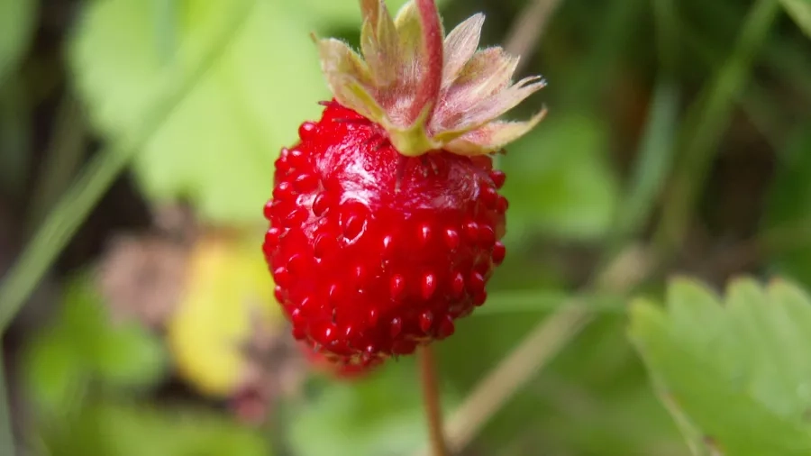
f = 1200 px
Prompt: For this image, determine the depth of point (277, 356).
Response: 9.5 cm

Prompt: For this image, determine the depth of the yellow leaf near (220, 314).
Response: 10.1 cm

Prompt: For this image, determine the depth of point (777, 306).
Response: 7.3 cm

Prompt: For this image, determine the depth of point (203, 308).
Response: 10.1 cm

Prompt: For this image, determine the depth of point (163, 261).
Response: 10.5 cm

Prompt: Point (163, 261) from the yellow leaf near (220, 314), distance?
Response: 0.8 cm

